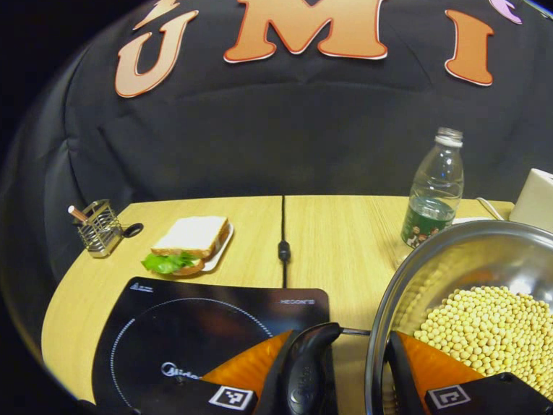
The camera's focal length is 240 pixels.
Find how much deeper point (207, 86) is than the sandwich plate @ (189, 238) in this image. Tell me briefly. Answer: Estimated 6.3 centimeters.
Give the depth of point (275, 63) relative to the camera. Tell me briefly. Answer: 19.6 centimeters or so.
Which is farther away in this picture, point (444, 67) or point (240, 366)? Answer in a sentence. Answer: Point (444, 67) sits farther back.
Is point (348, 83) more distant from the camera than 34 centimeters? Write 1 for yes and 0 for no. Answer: 0
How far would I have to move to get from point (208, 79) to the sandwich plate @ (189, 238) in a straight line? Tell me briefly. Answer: About 18.5 centimeters.
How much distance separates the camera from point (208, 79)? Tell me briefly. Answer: Approximately 20.3 centimeters.
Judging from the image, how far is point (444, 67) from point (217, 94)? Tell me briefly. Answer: Close to 25.7 centimeters.
